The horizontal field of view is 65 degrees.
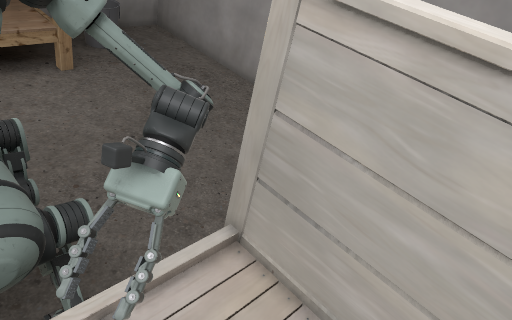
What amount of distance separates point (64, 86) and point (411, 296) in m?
2.10

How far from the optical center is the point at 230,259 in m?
0.75

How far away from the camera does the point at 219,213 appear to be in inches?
62.17

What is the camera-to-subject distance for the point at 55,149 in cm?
169.9

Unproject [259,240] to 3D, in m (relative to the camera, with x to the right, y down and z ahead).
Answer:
(0.007, 0.151, 0.751)

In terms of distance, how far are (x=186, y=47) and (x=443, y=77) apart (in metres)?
2.71

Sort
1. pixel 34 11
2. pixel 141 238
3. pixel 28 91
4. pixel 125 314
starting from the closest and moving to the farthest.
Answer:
pixel 125 314, pixel 141 238, pixel 28 91, pixel 34 11

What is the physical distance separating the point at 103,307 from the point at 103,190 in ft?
3.36

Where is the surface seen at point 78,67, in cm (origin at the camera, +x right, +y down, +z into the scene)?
(-104.1, -54.3, 234.8)

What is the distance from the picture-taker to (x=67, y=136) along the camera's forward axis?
5.869ft

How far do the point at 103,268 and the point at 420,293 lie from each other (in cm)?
103.0

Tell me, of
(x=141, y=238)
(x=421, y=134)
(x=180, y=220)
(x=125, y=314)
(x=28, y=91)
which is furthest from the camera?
(x=28, y=91)

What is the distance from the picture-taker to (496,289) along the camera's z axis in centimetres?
46.2

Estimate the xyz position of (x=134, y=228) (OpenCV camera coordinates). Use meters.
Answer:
(-0.434, 0.245, 1.429)

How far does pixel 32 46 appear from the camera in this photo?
245.3 centimetres

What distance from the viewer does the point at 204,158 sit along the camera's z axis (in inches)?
73.19

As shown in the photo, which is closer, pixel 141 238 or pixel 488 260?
pixel 488 260

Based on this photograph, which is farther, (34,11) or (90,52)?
(90,52)

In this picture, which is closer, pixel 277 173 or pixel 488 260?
pixel 488 260

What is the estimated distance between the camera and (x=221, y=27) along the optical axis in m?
2.71

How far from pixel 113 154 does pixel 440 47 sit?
36.4 centimetres

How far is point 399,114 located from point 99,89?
201.5cm

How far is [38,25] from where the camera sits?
6.929 feet
